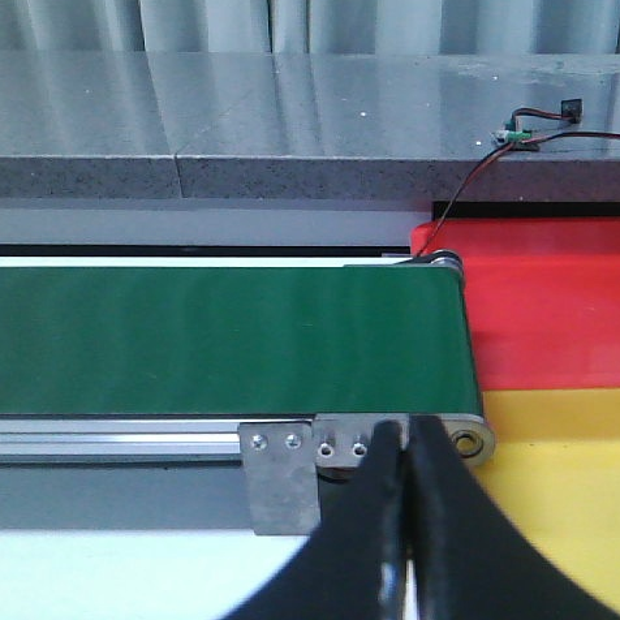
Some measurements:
1. Please estimate how far the red tray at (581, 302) lies ahead of the gripper tips along its pointing axis.
a. 0.378 m
b. 0.177 m
a. 0.378 m
2. Determine the left-right offset of the red tray from the fingertips.
a. 0.136 m to the right
b. 0.136 m to the left
a. 0.136 m to the right
